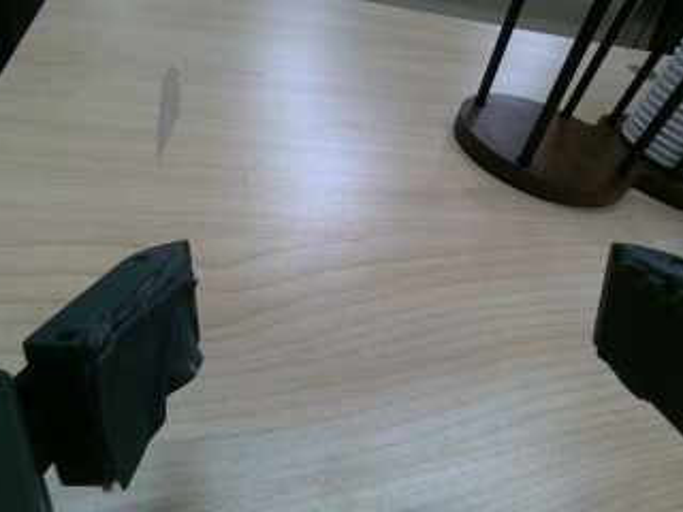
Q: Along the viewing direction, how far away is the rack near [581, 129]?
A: 292 mm, roughly.
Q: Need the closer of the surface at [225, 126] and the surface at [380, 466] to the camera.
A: Looks like the surface at [380, 466].
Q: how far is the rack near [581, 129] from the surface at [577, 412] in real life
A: approx 211 mm
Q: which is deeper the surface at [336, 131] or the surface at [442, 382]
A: The farther one is the surface at [336, 131].
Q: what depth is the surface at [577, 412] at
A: Its depth is about 146 mm.
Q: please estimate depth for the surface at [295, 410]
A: The camera is 127 mm from the surface at [295, 410].
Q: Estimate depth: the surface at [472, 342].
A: Around 159 mm.
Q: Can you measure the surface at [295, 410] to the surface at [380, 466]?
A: 27 mm
